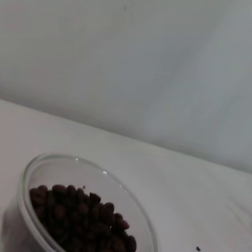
The range from the camera to pixel (x=137, y=195) is 38.2 cm.
Pixel (x=87, y=115) appears at a camera distance of 44.8 cm.
The depth of pixel (x=117, y=45) is 39.9 cm.
